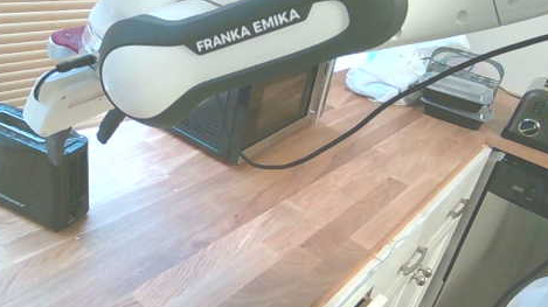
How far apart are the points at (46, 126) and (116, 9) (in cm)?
15.5
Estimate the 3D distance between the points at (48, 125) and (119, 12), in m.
0.154
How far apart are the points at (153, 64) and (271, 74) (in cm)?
9.4
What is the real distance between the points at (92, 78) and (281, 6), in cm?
27.0
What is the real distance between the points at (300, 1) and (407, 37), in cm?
8.3
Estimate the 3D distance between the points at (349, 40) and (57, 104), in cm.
32.1
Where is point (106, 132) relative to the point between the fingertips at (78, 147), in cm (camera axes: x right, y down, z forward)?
3.5, -2.1, 1.8
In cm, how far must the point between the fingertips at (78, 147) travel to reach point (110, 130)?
5.0
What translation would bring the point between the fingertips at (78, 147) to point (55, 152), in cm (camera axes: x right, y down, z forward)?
-1.1, 0.2, -6.0
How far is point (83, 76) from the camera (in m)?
0.511
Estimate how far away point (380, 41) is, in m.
0.324
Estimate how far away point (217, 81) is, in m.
0.362
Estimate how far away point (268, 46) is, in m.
0.339
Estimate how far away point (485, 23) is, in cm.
33.4
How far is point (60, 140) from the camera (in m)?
0.577
